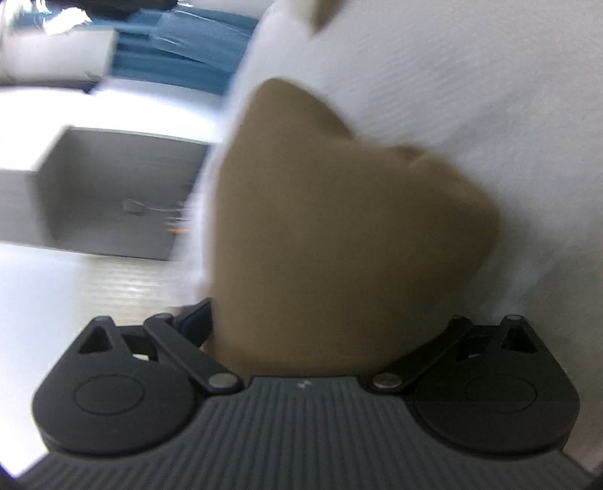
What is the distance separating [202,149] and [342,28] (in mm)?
1318

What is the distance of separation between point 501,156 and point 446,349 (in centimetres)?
8.2

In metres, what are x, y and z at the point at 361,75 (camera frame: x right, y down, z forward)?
(0.042, -0.114, 0.181)

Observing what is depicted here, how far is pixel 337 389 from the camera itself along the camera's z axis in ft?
0.182

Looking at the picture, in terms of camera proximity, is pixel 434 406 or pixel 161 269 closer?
pixel 434 406

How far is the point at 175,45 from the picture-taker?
1.001 meters

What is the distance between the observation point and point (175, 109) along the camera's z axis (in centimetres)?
142.4

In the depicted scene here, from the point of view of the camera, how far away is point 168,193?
1478 mm

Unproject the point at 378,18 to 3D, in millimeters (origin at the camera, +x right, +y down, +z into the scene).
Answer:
(56, -161, 162)

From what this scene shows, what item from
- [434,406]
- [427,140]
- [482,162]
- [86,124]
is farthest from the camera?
[86,124]

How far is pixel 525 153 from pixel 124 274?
1.371 m

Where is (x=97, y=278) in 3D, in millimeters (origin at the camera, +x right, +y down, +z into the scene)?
(-939, 209, 1014)

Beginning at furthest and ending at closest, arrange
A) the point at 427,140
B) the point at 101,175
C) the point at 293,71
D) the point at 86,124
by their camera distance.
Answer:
1. the point at 101,175
2. the point at 86,124
3. the point at 293,71
4. the point at 427,140

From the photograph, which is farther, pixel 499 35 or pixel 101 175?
pixel 101 175

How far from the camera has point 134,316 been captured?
983 millimetres

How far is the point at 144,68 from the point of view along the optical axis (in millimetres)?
1535

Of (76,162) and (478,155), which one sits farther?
(76,162)

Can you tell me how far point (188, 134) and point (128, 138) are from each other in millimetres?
325

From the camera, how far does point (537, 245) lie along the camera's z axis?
0.079m

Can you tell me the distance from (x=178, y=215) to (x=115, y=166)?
470 mm

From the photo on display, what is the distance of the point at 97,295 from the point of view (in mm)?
968

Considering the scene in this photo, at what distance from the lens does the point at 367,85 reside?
17.6cm

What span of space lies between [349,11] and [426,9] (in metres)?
0.101
